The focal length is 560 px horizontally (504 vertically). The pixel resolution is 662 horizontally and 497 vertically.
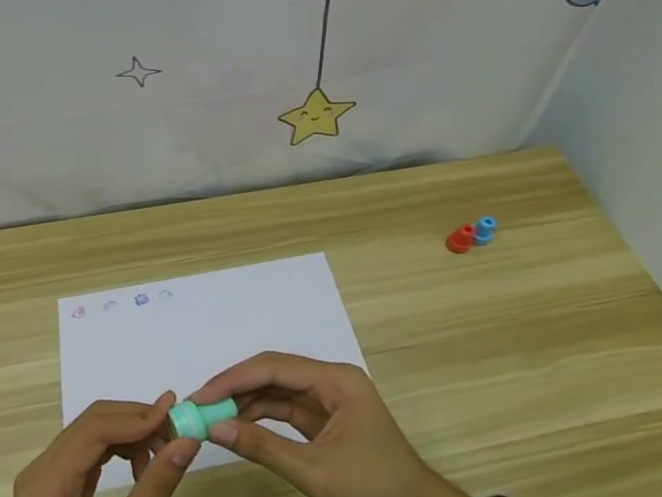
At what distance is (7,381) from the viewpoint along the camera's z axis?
0.52 m

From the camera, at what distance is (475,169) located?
2.404 feet

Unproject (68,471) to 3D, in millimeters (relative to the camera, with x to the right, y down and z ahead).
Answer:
(-133, 125, 281)

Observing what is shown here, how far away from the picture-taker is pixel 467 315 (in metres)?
0.63

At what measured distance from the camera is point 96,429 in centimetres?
29.2

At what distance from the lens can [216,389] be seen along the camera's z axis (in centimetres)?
33.1

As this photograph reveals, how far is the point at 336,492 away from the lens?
32.1cm

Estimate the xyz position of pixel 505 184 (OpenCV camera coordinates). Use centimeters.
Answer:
(21.1, -8.9, 72.7)

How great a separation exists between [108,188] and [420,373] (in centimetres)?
39.7

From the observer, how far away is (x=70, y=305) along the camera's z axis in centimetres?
57.0

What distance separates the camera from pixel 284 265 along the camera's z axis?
0.63 metres

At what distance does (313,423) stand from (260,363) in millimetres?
64

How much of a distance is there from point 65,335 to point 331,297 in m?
0.28

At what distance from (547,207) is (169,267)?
0.45 metres

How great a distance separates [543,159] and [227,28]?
1.533ft

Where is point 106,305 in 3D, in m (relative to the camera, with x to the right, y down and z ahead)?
(-0.238, 0.069, 0.578)

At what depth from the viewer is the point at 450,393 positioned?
58.1cm

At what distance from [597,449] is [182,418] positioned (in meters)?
0.41
